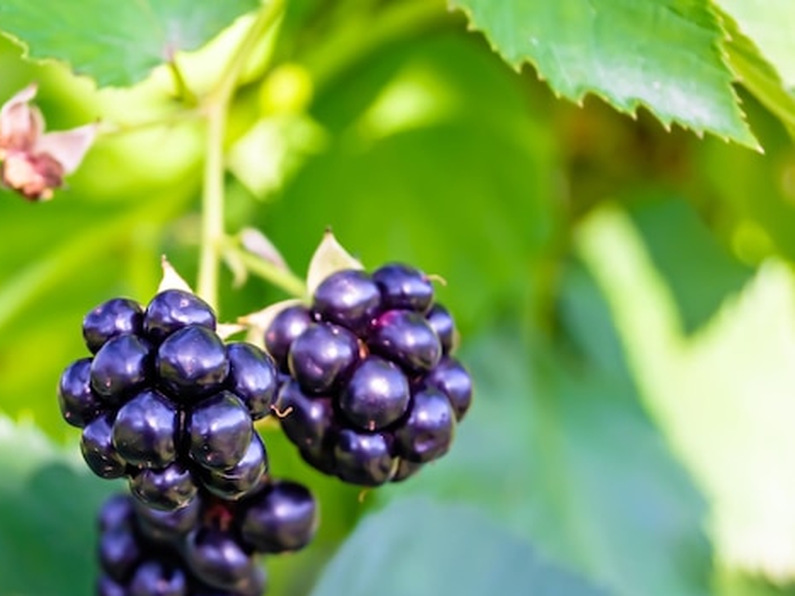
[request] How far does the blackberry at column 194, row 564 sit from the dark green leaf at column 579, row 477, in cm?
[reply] Approximately 8.9 cm
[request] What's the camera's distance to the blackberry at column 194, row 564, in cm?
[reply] Approximately 16.5 cm
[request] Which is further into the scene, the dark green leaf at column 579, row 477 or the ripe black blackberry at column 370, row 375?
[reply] The dark green leaf
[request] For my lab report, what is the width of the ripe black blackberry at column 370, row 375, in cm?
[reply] Approximately 1.8 cm
